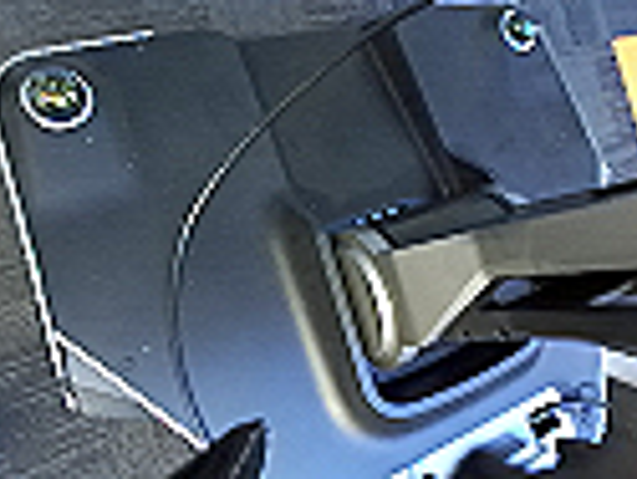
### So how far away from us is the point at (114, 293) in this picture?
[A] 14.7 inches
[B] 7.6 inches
A

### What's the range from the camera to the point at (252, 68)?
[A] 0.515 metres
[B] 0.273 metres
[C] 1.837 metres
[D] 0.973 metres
A

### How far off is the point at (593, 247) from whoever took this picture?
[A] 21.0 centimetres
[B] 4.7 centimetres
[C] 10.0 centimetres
A

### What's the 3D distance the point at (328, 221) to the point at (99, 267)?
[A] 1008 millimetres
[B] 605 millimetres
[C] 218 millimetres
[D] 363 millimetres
C

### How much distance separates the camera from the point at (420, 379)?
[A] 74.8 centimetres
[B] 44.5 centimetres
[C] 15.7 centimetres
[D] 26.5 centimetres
B

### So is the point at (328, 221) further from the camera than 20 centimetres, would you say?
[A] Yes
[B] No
A

